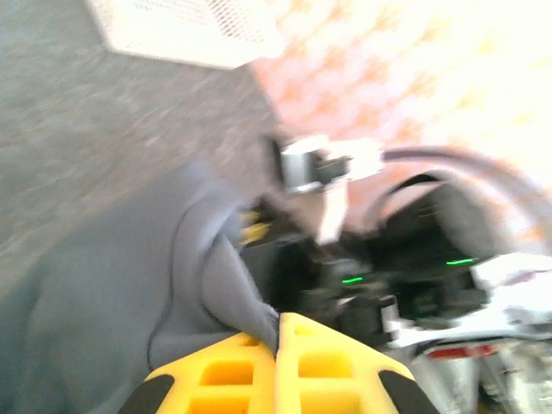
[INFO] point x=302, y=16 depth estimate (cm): 72
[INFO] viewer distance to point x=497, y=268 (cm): 32
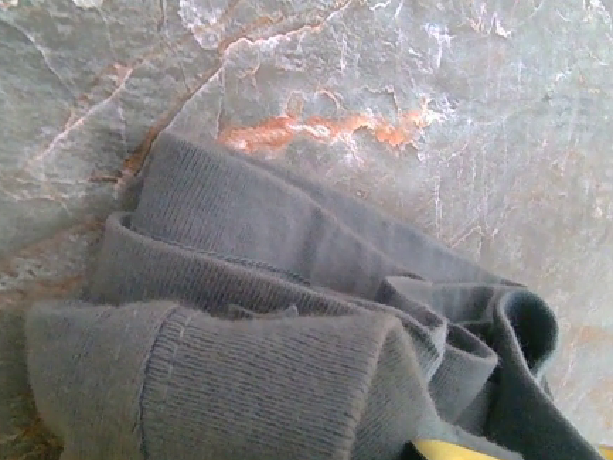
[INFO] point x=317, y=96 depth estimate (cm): 12
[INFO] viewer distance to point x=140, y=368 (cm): 6
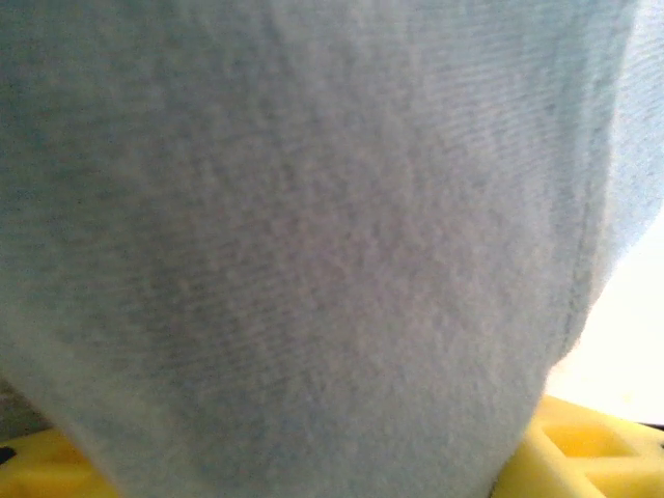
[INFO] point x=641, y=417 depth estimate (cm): 62
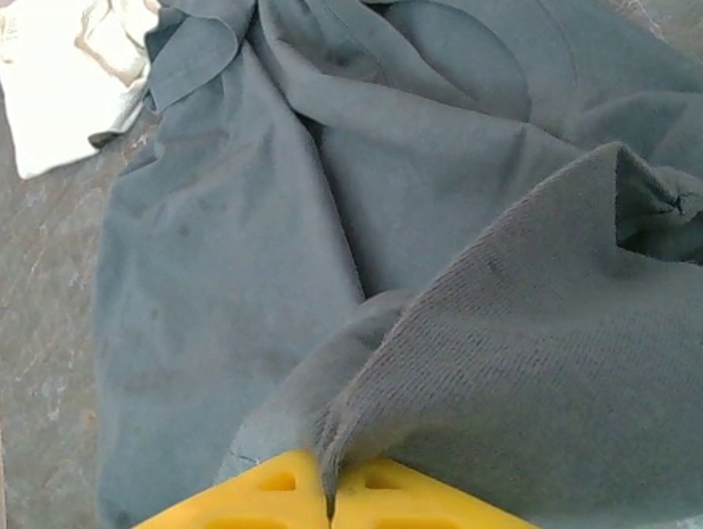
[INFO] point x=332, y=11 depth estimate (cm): 36
